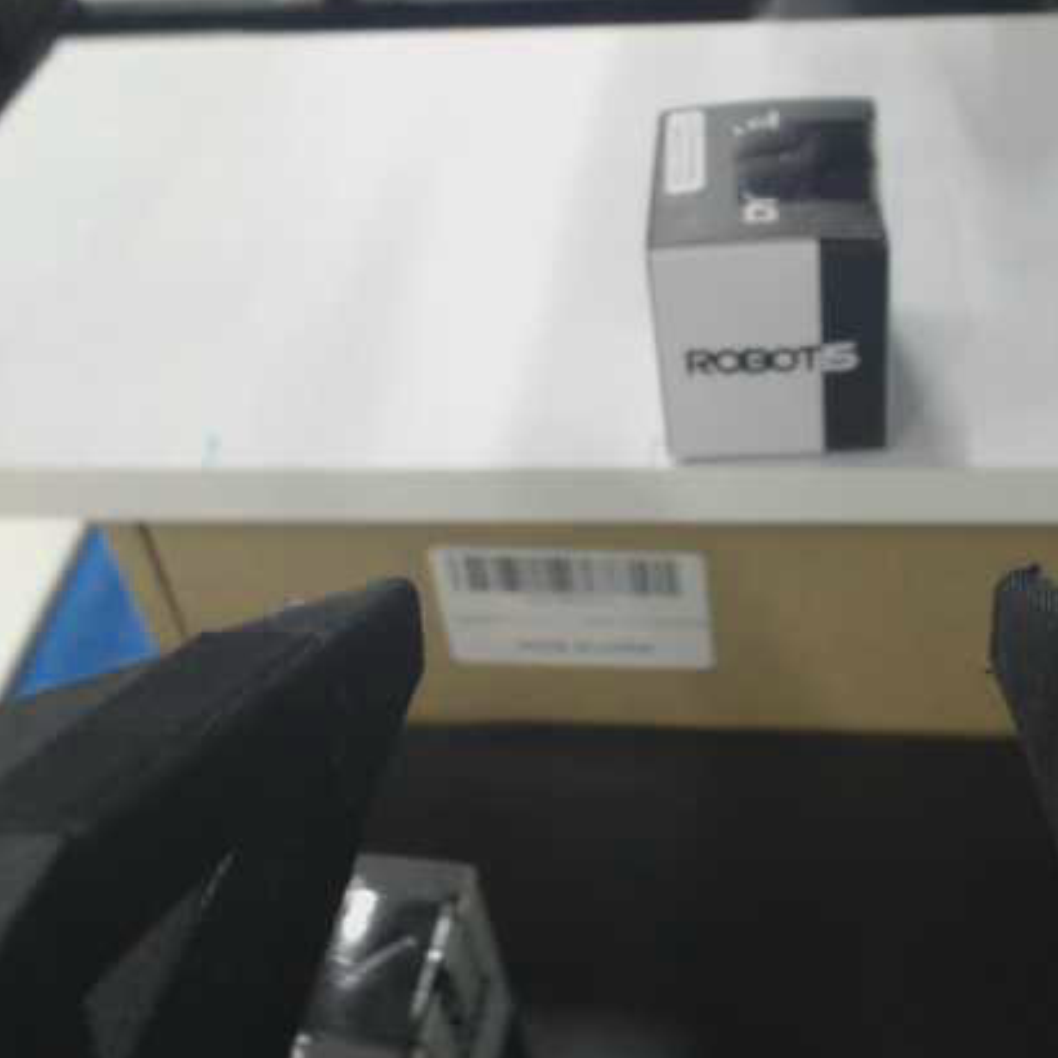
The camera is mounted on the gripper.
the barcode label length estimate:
2.8 inches.
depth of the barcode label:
16.8 inches.
